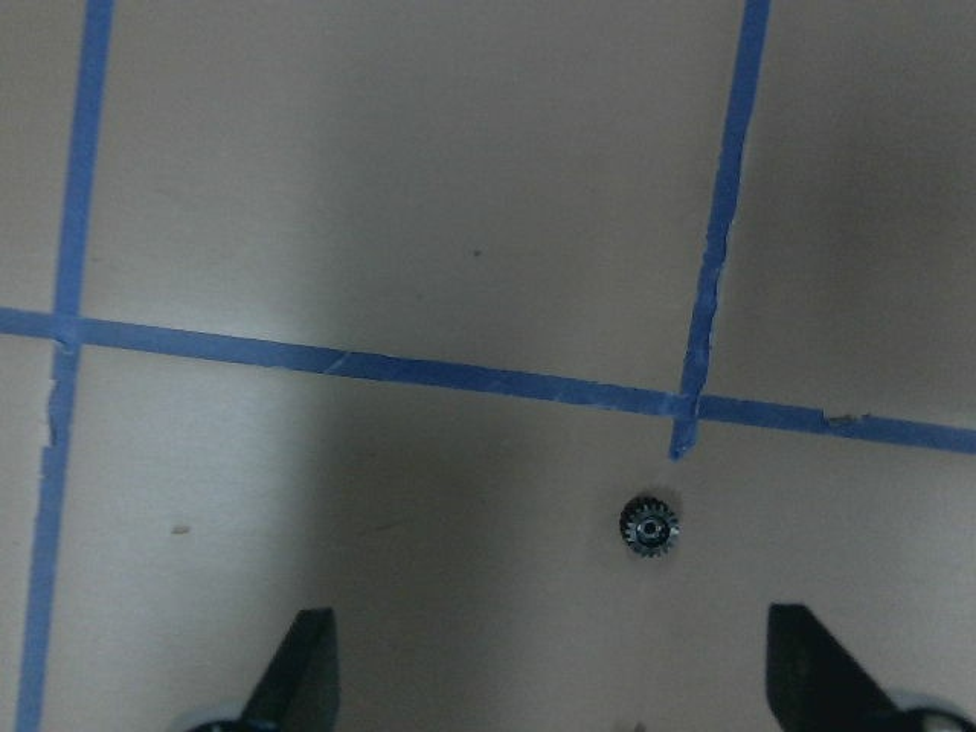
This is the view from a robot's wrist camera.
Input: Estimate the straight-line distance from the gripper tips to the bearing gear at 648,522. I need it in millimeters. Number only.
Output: 132
